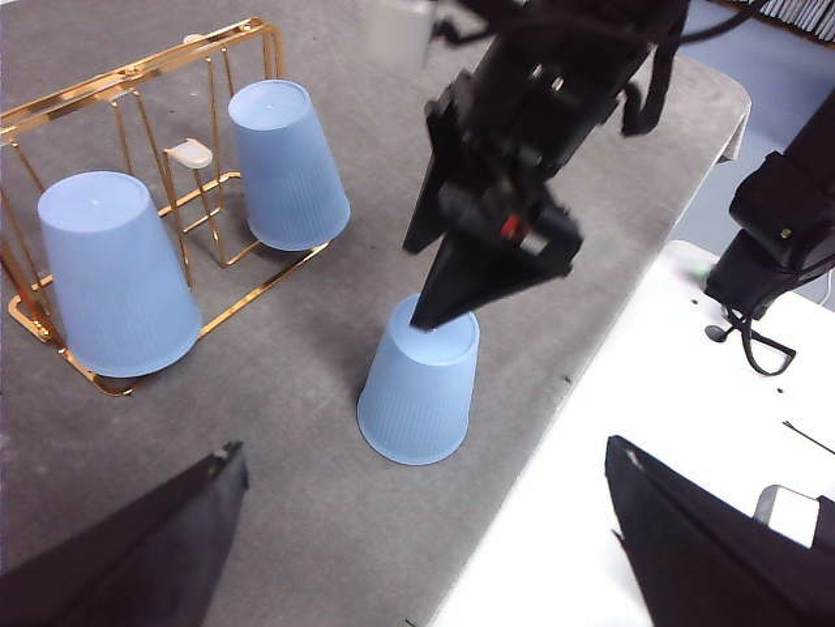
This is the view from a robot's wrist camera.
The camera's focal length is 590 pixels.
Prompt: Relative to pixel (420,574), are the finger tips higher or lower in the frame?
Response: higher

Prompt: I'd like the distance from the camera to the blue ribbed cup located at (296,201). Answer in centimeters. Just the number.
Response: 43.9

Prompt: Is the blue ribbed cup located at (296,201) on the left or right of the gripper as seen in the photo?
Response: left

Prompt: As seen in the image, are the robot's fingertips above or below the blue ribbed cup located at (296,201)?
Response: below

